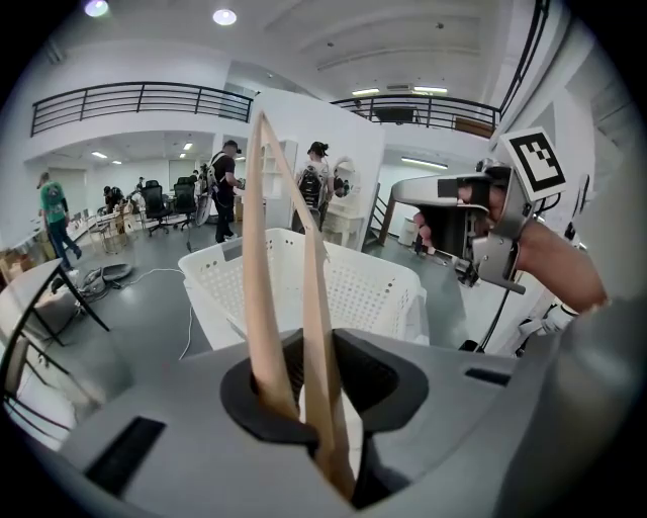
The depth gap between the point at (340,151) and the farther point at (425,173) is 4ft.
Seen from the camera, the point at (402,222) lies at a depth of 14ft.
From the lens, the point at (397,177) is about 13ft away.
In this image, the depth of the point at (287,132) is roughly 9ft.
